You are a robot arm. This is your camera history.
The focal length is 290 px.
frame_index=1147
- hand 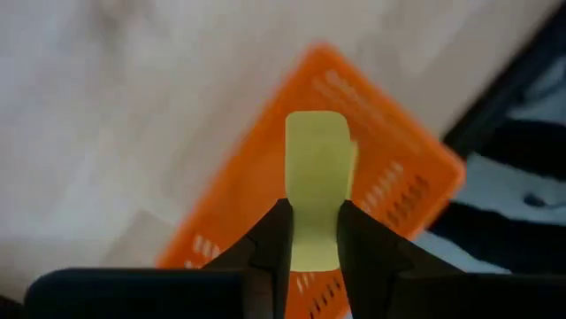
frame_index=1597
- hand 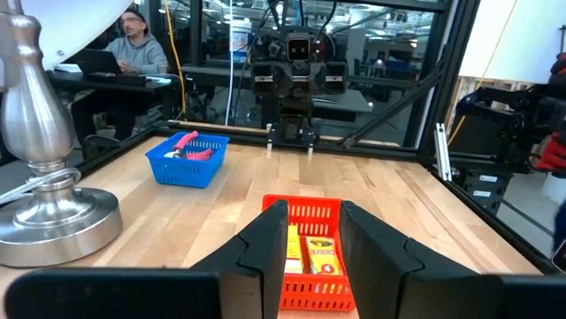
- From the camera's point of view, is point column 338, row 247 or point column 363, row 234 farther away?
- point column 338, row 247
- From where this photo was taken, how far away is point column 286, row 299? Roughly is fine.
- around 28 cm
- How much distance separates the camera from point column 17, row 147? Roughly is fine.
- around 30 cm
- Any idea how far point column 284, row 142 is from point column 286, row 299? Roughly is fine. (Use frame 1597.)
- around 53 cm
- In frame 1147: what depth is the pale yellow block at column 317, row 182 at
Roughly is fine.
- around 9 cm
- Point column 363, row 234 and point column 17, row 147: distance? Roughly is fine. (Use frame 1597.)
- around 37 cm
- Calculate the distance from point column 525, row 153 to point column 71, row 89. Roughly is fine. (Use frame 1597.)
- around 238 cm
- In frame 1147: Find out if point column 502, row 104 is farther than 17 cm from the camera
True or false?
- true
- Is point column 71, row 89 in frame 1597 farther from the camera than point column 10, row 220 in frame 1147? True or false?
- true
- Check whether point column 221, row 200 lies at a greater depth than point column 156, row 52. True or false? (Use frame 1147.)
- true
